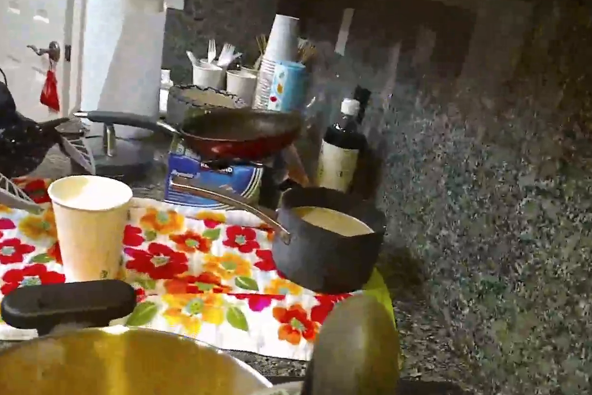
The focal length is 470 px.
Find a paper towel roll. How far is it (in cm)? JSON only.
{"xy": [122, 42], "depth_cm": 81.5}
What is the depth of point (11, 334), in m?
0.427
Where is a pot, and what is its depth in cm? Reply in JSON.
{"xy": [49, 392], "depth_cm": 23.4}
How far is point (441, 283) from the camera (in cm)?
64.5
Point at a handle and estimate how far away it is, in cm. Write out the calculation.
Location: (182, 182)
Edges: (170, 175), (290, 232)
Span in the image = √((290 − 170)² + (232 − 175)²) = 133 px
Real span ≈ 16.6 cm
Distance = focal length × real span ÷ span in the image = 470 × 16.6 ÷ 133 = 58.7 cm
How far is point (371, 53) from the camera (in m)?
0.951
